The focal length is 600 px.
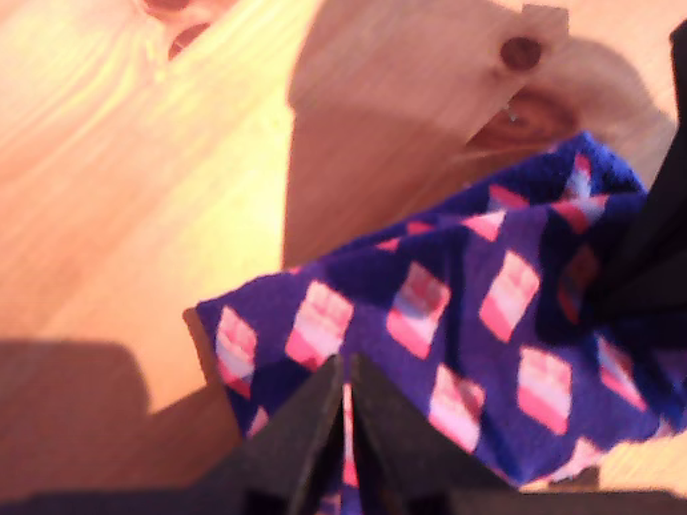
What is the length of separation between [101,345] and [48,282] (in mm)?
27

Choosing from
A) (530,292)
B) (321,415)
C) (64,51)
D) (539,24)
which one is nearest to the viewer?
(321,415)

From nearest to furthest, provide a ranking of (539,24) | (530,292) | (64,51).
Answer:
(530,292)
(64,51)
(539,24)

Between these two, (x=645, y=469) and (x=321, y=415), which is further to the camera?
(x=645, y=469)

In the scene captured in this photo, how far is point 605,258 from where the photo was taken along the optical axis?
187mm

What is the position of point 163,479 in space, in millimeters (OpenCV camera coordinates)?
(-57, 71, 192)

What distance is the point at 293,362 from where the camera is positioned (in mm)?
168

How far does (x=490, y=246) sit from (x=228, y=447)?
0.105 m

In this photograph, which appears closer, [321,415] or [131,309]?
[321,415]

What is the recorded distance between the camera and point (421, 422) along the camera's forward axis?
0.324 ft

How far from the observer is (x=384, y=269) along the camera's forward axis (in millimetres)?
169

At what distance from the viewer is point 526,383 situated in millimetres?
170

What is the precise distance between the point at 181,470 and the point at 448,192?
0.130 meters

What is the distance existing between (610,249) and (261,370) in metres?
0.111

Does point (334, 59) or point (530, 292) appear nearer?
point (530, 292)

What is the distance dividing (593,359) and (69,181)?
0.173 metres

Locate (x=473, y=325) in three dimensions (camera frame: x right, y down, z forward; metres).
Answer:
(0.036, 0.019, 0.171)

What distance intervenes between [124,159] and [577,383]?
15.8 centimetres

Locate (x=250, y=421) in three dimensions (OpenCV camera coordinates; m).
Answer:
(-0.026, 0.047, 0.172)

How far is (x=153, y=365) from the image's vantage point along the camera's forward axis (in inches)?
7.69

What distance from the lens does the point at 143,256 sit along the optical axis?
198 mm

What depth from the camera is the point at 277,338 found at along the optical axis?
17.0cm

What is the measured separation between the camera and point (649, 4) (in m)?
0.236
